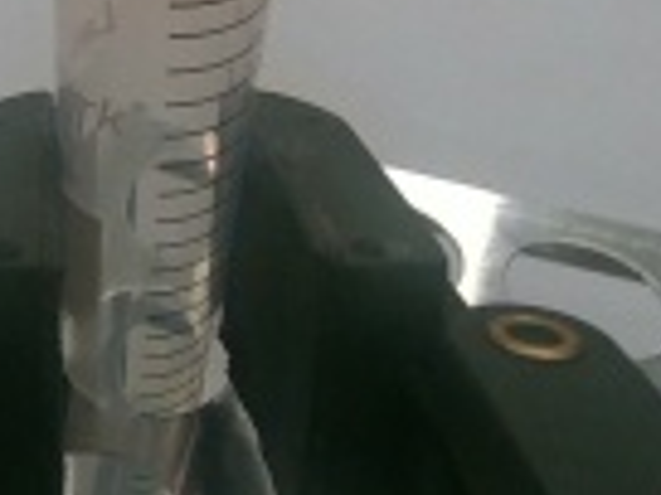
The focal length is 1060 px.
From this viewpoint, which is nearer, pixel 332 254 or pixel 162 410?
pixel 332 254

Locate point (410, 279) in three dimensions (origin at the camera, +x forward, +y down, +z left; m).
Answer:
(0.080, 0.002, -0.005)

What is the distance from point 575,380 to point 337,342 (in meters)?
0.02

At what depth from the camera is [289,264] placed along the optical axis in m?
0.08

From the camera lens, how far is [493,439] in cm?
7.0

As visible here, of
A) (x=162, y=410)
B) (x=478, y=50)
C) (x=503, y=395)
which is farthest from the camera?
(x=478, y=50)

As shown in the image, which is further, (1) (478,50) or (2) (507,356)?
(1) (478,50)

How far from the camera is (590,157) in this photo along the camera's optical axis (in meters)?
0.27

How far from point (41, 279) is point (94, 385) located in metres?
0.03

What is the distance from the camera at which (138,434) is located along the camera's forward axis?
0.10 metres

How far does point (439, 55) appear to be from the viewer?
0.958 feet

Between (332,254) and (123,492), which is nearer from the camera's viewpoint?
(332,254)

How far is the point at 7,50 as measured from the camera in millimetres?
258

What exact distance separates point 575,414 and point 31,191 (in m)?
0.04

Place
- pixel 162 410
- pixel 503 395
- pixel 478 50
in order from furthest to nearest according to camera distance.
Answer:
pixel 478 50 → pixel 162 410 → pixel 503 395

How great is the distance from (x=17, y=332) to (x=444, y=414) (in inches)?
1.19

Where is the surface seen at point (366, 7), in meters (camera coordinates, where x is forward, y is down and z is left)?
(0.302, -0.067, -0.009)

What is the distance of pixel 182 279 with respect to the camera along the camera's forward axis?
0.301ft

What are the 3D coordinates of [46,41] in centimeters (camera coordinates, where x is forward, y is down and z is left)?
(26.4, -5.3, 7.3)

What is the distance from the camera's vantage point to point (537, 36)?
1.007 feet

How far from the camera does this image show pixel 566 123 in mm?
281

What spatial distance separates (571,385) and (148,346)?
3.8cm

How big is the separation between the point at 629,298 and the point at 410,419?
0.198 ft
